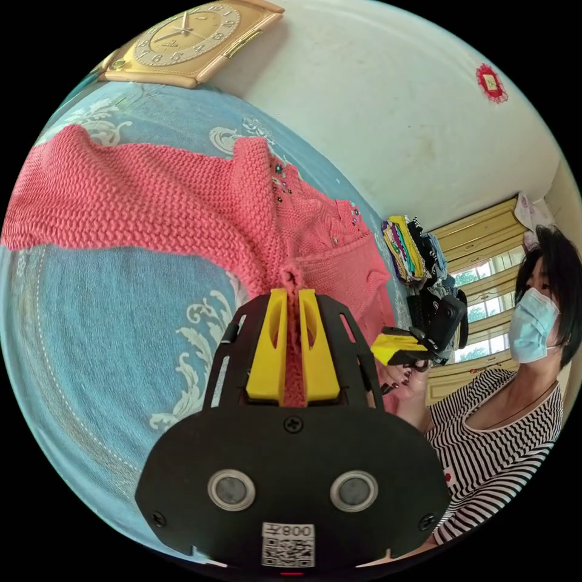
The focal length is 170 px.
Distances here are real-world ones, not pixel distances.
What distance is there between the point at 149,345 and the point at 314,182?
525mm

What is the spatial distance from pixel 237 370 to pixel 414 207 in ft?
5.195

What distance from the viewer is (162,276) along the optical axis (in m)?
0.135

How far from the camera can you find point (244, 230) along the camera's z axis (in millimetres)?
202

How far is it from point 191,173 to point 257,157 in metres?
0.093

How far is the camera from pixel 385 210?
1.076 m

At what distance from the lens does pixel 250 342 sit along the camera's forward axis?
0.272 feet

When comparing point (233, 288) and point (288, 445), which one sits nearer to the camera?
point (288, 445)

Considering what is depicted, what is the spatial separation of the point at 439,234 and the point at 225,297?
2.141 m

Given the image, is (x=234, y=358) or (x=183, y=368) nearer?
(x=234, y=358)

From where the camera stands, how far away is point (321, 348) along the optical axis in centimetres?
8.0

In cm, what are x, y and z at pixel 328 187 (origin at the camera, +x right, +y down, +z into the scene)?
(11.2, -36.1, 49.5)

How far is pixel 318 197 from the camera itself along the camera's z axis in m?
0.396

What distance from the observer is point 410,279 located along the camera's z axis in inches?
36.10

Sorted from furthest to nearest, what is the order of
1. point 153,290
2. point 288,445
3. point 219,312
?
point 219,312 → point 153,290 → point 288,445

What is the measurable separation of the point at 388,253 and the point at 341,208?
2.029ft

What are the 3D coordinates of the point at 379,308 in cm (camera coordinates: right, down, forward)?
(24.7, 3.7, 45.9)

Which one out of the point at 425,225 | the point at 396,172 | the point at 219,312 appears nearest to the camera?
the point at 219,312

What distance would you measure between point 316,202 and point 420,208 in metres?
1.357

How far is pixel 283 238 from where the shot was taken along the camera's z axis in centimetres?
23.7

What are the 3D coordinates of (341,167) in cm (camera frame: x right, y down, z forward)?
(23.0, -63.2, 68.0)

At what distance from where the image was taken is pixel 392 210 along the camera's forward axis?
1.093 metres

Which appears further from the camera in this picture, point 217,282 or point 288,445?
point 217,282
